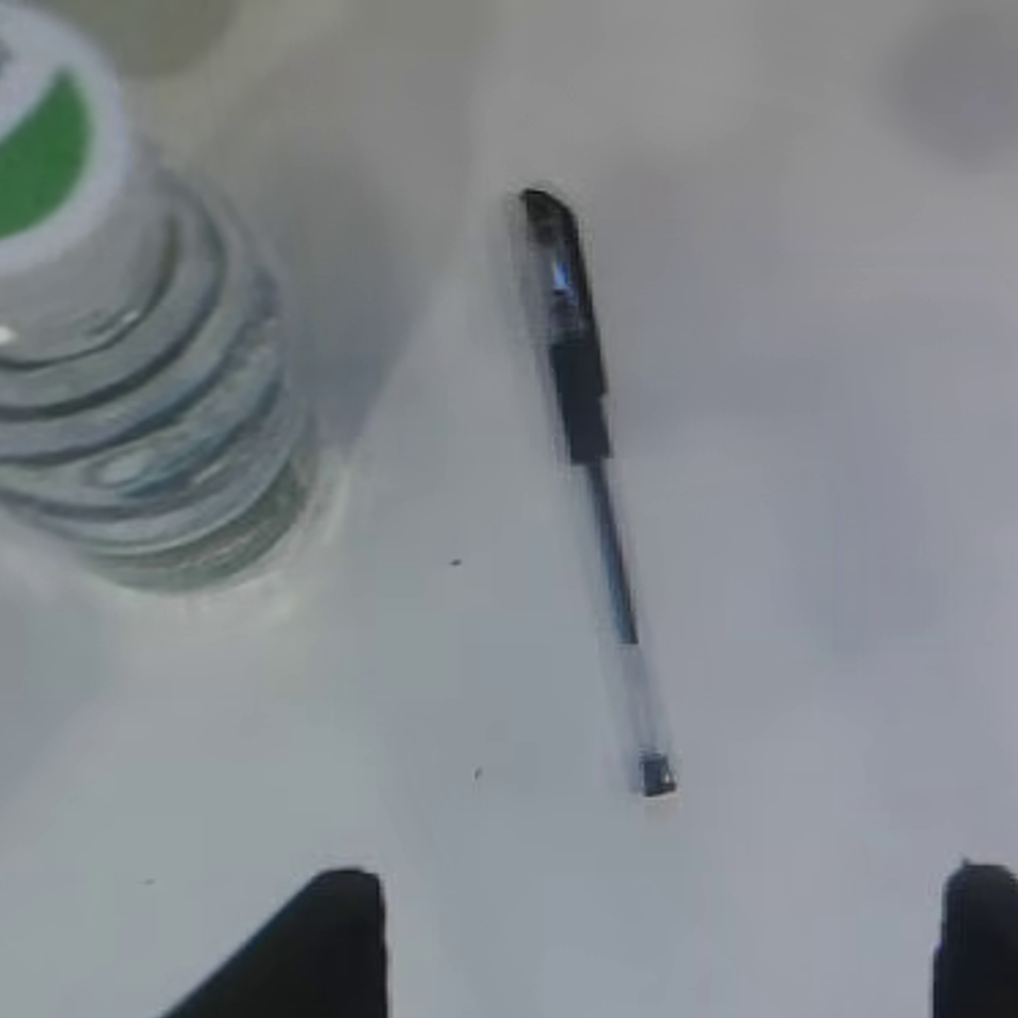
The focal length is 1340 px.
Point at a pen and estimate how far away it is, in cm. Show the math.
Pixel: (574, 347)
Opposite edges: (545, 192), (655, 796)
Apparent size = √((655 − 545)² + (796 − 192)²) = 614 px
Actual size ≈ 15.4 cm
Depth = focal length × actual size / apparent size = 1340 × 15.4 / 614 = 33.6 cm
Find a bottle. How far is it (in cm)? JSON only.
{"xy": [88, 353], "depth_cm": 17.3}
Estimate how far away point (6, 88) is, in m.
0.144
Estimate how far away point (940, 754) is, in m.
0.349
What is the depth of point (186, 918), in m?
0.308
